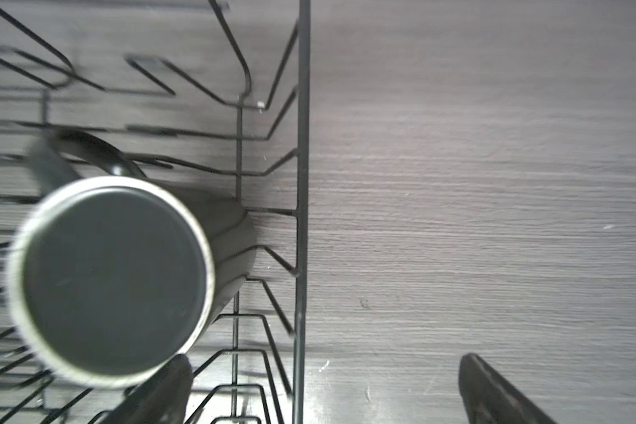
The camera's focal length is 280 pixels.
Input: Taking the black mug as reference, does the dish rack at column 12, row 409 lie to the right or left of it in the picture?
Output: left
Input: Would the gripper fingertips undershoot the dish rack at column 12, row 409 given a forward move of 10 centimetres? (Y/N)
Output: N
Input: The black mug is fixed. To meet it, should the dish rack at column 12, row 409 go farther from the camera or closer to the camera? Reply with one of those two words.
Output: closer
Input: To put the black mug at the dish rack at column 12, row 409, which way in the frame must it move? Answer with up or down.
Output: down
